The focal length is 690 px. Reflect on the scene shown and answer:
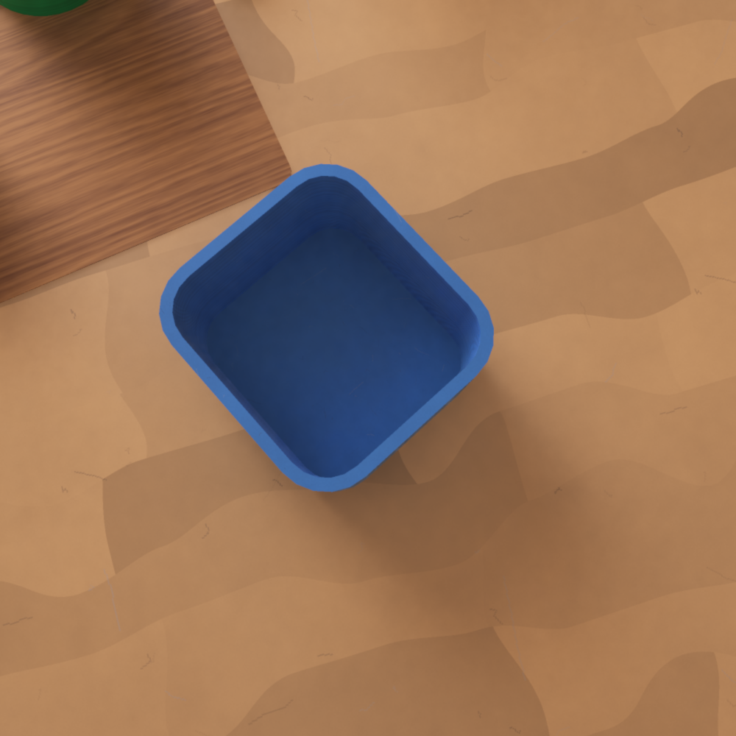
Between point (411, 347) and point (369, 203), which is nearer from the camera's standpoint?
point (369, 203)

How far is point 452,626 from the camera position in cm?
37.2

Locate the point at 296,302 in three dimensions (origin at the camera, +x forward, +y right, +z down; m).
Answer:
(0.400, -0.042, -0.038)

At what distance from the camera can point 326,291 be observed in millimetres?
401

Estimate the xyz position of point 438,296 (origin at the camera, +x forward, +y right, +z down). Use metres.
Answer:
(0.359, 0.037, -0.038)

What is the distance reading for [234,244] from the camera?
1.114ft

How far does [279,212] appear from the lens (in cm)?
34.8

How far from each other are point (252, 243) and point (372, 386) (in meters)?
0.10

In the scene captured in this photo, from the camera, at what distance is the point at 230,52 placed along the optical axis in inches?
16.97

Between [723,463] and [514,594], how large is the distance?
0.14m

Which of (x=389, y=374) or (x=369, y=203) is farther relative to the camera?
(x=389, y=374)

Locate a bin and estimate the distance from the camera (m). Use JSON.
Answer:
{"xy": [327, 327], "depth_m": 0.398}

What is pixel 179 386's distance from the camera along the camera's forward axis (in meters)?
0.40

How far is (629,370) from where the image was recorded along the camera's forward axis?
0.40 m

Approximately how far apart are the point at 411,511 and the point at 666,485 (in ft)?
0.47

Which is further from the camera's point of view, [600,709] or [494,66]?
[494,66]

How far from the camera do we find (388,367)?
0.39 meters

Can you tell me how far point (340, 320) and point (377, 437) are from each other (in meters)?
0.07
